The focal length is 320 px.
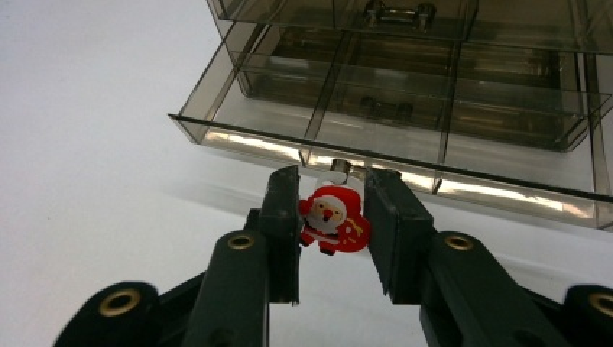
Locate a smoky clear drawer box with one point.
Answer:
[434,44]

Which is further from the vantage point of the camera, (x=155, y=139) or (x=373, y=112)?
(x=155, y=139)

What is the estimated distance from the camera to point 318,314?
16.9 centimetres

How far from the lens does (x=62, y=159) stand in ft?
0.830

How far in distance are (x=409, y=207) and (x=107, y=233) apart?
21.1 centimetres

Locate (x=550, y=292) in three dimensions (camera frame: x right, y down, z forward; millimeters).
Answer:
(126, 62, 161)

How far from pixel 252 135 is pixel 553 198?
14.2 cm

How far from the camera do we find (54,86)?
30.7 centimetres

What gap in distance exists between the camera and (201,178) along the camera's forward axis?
0.740 feet

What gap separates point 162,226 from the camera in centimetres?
20.9

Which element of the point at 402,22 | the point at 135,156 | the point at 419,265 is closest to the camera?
the point at 419,265

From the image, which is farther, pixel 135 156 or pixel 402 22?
pixel 135 156

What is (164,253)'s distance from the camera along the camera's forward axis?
19.8 centimetres

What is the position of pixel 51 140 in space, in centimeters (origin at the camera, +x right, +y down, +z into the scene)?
(-21.8, -2.7, 26.6)

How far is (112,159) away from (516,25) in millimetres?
278

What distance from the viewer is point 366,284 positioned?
17.4 cm

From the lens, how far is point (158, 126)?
259 millimetres

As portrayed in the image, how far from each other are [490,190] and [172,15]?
364 millimetres
